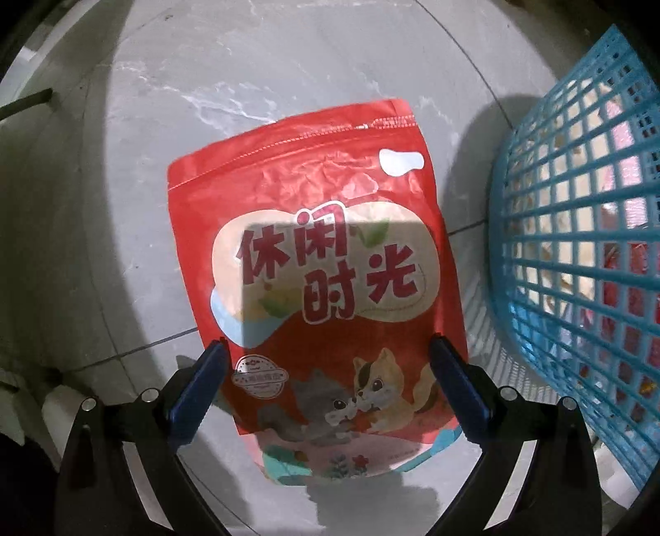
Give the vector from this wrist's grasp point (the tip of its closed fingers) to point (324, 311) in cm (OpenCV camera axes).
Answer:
(-0.2, -2.1, -2.7)

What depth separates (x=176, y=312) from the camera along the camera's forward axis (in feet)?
0.351

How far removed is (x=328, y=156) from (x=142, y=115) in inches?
4.66

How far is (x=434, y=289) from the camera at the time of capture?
10.3 centimetres

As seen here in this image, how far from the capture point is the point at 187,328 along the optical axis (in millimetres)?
108

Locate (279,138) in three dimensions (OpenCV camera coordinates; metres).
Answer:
(-0.020, -0.057, 0.096)

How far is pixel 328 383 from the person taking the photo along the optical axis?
0.104 metres

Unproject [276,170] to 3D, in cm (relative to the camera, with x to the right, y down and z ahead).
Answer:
(-2.1, -4.2, 9.7)

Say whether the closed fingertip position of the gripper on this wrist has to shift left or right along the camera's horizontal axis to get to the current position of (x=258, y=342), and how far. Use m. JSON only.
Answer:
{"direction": "left", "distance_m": 0.030}

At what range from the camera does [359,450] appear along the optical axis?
0.106 metres

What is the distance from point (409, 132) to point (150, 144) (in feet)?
0.434

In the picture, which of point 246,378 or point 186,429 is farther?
point 246,378

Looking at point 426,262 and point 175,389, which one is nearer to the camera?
point 175,389

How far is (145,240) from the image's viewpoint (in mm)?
104

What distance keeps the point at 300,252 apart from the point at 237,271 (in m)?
0.028

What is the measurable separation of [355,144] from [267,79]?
57 millimetres

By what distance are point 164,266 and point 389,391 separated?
0.121 meters

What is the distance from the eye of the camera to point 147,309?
0.107m

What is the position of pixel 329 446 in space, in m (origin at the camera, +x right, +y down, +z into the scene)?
(0.001, 0.088, 0.106)

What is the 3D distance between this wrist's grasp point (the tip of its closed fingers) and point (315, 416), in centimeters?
4.0

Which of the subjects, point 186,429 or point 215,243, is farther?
point 215,243

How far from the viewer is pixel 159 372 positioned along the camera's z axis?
4.37 inches

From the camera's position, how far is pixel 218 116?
0.317 feet

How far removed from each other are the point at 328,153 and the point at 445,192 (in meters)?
0.054

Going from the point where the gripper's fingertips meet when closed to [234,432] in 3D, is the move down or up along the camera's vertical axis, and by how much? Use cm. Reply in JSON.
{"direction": "down", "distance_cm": 5.2}
